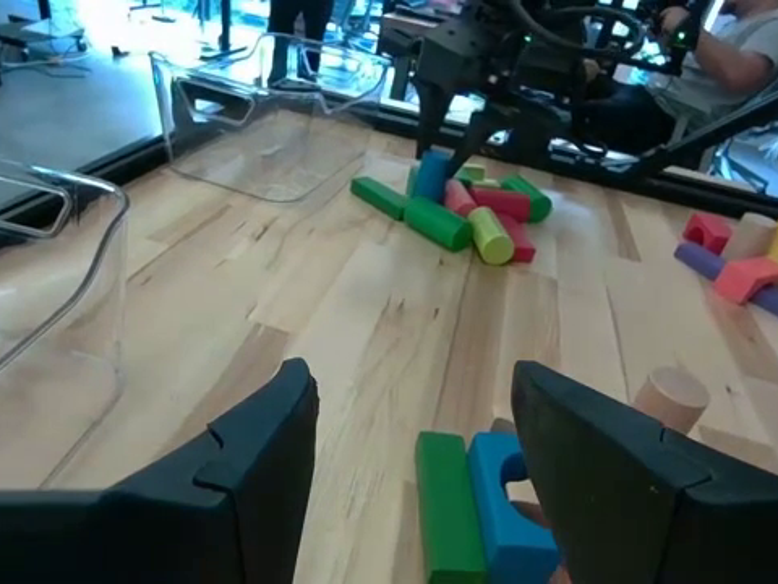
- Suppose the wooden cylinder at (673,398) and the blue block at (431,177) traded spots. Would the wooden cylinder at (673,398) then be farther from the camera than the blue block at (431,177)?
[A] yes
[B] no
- A
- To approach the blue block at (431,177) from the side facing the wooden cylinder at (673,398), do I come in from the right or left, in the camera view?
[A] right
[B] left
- A
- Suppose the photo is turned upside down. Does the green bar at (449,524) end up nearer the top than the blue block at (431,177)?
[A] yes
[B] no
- A
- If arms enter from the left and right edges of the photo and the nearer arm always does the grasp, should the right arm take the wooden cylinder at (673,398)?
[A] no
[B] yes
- B
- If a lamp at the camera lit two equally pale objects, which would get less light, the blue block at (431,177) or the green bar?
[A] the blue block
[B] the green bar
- A
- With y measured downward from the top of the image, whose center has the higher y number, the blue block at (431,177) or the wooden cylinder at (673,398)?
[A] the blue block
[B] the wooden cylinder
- B
